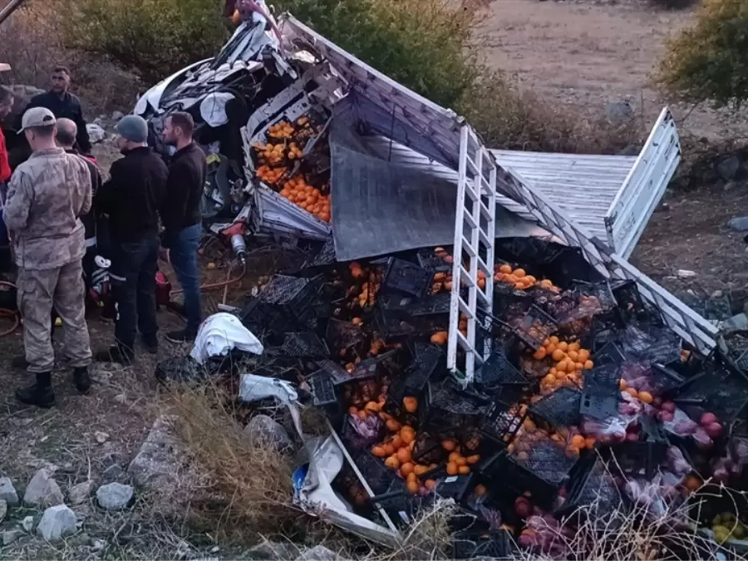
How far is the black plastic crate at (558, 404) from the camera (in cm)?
481.2
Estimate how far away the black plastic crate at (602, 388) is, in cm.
483.6
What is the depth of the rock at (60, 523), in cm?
434.8
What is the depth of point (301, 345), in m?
5.859
